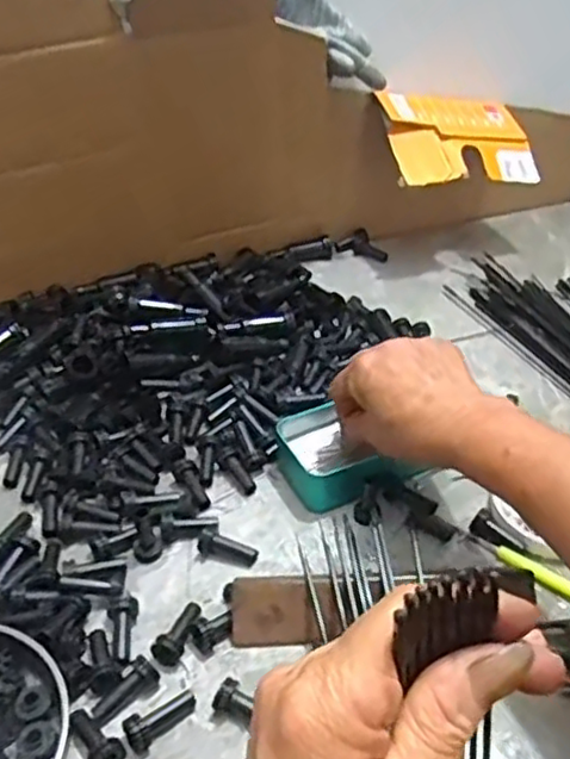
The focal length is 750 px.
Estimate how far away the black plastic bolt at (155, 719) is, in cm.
39.4
